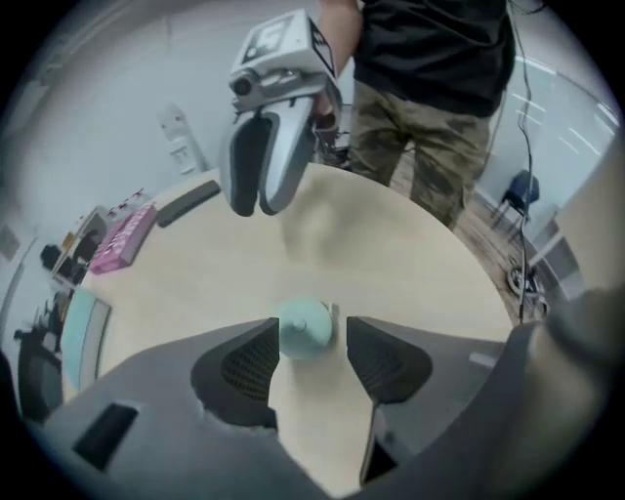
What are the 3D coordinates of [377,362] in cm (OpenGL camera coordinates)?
(3.3, -6.0, -6.0)

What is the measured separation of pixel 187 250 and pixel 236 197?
5.88 inches

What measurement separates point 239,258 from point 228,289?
0.04m

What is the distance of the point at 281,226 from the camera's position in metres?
0.19

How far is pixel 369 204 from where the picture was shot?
208 mm

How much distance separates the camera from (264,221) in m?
0.20

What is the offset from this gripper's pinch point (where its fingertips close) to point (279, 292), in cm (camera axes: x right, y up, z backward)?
(-4.0, 0.8, -2.8)

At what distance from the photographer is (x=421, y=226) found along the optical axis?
17.7 centimetres

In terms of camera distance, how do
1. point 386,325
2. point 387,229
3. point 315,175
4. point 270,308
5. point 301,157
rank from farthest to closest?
1. point 315,175
2. point 387,229
3. point 270,308
4. point 301,157
5. point 386,325

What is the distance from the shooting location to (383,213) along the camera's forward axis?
0.20 metres

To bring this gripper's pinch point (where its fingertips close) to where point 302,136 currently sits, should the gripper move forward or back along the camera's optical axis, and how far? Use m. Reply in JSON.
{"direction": "back", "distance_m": 0.020}

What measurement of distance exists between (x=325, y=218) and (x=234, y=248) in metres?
0.12

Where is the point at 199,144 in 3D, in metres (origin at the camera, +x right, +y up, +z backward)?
(-1.525, 1.371, -1.457)

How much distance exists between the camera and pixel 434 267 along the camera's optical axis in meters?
0.14

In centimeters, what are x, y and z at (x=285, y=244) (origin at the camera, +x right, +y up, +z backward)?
(-3.3, 0.1, -17.3)

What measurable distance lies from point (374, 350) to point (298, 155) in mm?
130

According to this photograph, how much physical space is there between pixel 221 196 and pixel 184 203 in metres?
0.09

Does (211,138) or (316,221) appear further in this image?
(211,138)

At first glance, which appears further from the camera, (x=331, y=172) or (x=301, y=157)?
(x=331, y=172)

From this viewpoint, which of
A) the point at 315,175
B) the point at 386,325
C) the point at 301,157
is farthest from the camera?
the point at 315,175

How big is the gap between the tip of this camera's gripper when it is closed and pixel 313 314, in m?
0.01

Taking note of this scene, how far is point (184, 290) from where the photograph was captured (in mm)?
141

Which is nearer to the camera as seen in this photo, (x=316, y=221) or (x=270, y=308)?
(x=270, y=308)

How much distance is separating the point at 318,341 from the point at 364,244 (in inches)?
4.47

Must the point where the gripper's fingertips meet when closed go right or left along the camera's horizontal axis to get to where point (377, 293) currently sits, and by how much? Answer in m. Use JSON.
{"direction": "right", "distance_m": 0.053}

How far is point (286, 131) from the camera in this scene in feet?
0.29

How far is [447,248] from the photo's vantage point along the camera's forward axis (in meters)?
0.15
